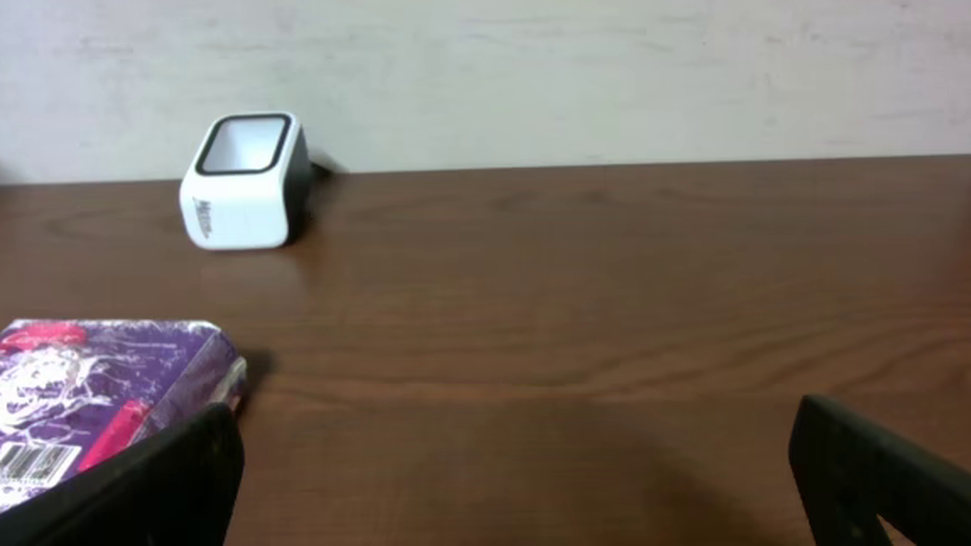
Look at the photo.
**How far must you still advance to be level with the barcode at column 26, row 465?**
I'd say 9cm.

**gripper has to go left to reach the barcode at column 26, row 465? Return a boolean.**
True

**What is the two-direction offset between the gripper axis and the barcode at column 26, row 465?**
Move 20cm left and 10cm down.

